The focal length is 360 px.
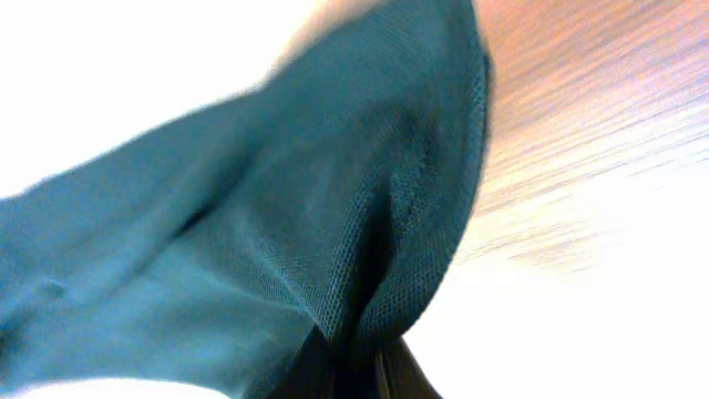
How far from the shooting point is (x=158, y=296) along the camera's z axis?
0.224m

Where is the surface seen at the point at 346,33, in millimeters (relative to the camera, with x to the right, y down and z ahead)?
(-2, -68, 149)

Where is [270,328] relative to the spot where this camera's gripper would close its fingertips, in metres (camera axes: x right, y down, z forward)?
(-0.045, 0.038, 0.106)

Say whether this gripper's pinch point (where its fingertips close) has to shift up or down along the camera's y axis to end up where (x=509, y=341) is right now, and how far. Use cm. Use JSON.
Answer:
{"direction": "down", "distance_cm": 3.1}

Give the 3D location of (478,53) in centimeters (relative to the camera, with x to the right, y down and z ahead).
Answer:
(4.8, -5.5, 13.7)

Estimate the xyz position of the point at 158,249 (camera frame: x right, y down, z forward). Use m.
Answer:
(-0.115, 0.031, 0.213)

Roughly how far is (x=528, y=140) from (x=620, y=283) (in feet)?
0.222

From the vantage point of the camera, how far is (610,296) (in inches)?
5.66

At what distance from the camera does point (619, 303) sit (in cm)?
14.3

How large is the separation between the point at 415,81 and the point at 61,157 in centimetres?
23.6

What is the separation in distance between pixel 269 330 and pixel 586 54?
0.641ft

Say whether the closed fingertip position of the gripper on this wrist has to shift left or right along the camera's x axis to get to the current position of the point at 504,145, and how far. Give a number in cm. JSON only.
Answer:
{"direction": "right", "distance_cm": 6.2}

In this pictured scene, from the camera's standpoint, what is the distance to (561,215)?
0.143 metres

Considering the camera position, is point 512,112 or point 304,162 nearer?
point 512,112

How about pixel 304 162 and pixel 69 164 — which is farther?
pixel 69 164

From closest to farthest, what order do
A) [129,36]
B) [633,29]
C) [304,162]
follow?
[633,29]
[304,162]
[129,36]

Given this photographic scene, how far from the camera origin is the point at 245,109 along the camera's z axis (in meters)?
0.172

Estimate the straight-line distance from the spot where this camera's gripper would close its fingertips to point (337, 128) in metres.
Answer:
0.093

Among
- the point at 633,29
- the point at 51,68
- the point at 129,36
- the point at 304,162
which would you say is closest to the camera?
the point at 633,29

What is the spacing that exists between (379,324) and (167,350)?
206 mm

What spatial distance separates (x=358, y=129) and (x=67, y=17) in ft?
0.626

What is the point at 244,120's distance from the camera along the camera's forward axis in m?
0.172

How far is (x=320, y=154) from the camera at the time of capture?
0.165m

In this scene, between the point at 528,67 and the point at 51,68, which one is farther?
the point at 51,68

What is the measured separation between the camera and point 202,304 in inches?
8.35

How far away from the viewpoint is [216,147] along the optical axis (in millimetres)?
180

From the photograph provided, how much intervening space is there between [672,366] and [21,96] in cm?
38.4
